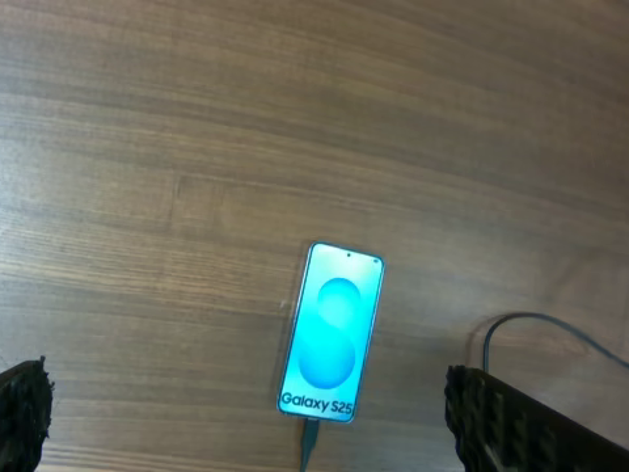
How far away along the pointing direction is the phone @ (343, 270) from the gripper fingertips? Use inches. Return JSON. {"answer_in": 9.8}
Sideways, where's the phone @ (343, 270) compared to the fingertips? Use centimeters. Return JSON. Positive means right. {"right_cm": 7.6}
